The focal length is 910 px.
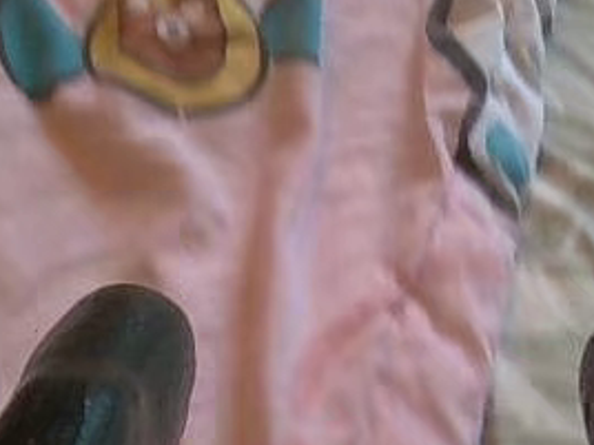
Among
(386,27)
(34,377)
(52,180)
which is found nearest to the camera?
(34,377)

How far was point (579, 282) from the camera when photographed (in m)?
0.364

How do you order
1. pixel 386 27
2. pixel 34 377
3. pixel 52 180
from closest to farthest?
1. pixel 34 377
2. pixel 52 180
3. pixel 386 27

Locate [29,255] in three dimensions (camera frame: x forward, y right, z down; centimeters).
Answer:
(30.2, -9.0, 1.2)

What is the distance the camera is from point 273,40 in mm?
376

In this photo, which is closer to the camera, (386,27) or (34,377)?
(34,377)

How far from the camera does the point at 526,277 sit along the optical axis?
36.3 centimetres

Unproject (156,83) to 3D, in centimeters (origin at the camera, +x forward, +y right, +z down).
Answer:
(35.4, -5.4, -5.3)

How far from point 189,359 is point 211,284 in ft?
0.682

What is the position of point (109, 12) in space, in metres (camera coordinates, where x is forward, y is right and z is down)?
(0.367, -0.075, -0.083)

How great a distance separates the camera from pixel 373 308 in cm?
32.0

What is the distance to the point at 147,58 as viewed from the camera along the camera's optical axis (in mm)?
359

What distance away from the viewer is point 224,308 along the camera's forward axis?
12.04 inches

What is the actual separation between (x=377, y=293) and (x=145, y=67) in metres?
0.128

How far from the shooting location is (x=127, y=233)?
31.9 centimetres

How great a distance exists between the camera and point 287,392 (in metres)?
0.289

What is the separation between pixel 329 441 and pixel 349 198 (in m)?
0.104

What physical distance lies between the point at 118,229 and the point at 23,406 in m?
0.249

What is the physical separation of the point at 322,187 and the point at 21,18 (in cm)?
13.5

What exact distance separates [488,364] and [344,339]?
0.056 m

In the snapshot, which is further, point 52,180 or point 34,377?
point 52,180

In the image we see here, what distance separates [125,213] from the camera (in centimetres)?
32.3
